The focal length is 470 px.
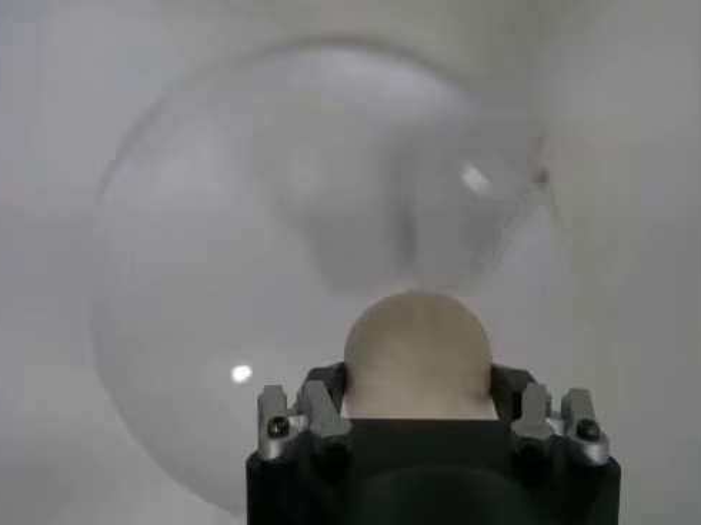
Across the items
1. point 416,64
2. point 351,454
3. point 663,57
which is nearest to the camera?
point 351,454

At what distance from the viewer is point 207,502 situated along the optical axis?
11.57 inches

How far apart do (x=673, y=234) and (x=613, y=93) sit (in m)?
0.12

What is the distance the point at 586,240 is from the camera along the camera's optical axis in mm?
336

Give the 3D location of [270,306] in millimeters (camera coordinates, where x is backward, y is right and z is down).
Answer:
(-320, -53, 29)

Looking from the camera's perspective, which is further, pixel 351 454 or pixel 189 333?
pixel 189 333

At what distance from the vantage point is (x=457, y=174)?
32.1 cm

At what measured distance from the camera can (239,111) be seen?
12.09 inches

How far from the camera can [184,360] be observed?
31.6 cm

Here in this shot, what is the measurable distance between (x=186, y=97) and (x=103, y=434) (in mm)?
223

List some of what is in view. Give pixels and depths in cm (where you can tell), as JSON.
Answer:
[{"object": "plate", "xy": [220, 286], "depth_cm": 31.7}, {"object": "bun", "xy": [417, 355]}]

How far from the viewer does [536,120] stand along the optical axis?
33.3 cm

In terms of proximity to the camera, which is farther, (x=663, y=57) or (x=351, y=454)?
(x=663, y=57)

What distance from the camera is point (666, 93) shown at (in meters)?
0.34

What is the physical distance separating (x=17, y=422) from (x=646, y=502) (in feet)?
1.48

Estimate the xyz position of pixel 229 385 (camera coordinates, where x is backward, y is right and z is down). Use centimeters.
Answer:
(-31.7, -7.9, 8.2)

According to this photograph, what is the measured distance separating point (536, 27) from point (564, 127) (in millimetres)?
76

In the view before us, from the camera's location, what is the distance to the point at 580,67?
33.4cm
